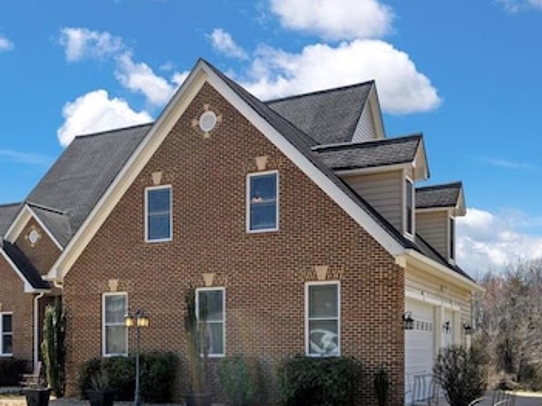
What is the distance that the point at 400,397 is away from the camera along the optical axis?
16482 millimetres

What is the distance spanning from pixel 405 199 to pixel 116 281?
775cm

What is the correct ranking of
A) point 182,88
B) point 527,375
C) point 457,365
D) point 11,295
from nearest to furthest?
point 457,365 → point 182,88 → point 11,295 → point 527,375

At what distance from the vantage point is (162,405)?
18.5 meters

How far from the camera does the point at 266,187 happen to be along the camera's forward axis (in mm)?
18509

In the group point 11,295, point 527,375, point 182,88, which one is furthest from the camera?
point 527,375

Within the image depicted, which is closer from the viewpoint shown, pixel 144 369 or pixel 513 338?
pixel 144 369

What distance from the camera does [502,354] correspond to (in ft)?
124

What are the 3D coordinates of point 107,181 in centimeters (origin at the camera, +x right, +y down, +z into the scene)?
(-656, -87, 3052)

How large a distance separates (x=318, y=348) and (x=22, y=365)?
13.9 metres

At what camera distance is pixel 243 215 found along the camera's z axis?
732 inches

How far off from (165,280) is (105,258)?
2.08m

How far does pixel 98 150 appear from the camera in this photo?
32.7m

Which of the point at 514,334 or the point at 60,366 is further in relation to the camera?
the point at 514,334

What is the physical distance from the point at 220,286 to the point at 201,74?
531 cm

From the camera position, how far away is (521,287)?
44.1 m

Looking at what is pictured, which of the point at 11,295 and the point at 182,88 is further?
the point at 11,295

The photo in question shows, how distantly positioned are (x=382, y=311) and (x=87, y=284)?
838cm

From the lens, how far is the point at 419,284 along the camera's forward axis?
18.7 metres

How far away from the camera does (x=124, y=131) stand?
32.7m

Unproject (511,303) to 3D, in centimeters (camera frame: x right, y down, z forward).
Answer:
(1302, 547, 4256)

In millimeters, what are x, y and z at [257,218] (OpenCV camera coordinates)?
(-342, 374, 18509)

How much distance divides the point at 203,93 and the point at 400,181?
210 inches
